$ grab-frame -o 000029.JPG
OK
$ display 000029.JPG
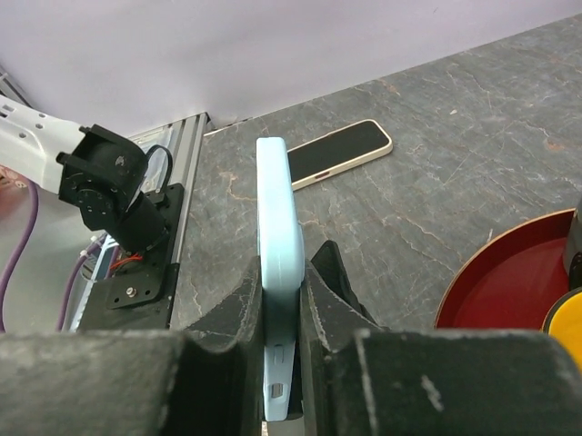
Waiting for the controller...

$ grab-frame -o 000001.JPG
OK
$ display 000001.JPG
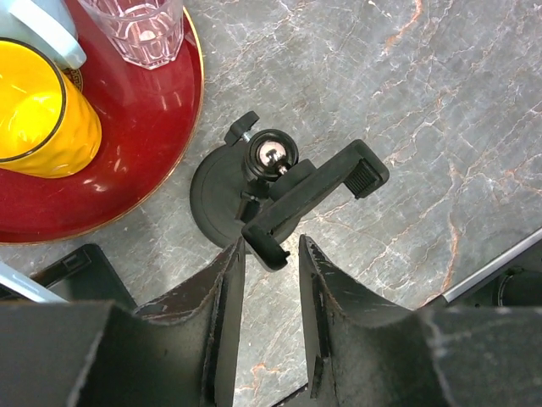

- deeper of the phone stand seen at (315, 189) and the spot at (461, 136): the spot at (461, 136)
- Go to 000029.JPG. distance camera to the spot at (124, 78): 624 mm
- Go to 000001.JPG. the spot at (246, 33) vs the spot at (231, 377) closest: the spot at (231, 377)
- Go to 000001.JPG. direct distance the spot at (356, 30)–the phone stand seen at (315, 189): 304 mm
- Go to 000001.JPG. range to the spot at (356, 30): 372 mm
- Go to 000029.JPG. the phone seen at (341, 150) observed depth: 459 mm
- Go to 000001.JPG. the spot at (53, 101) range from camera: 295 mm
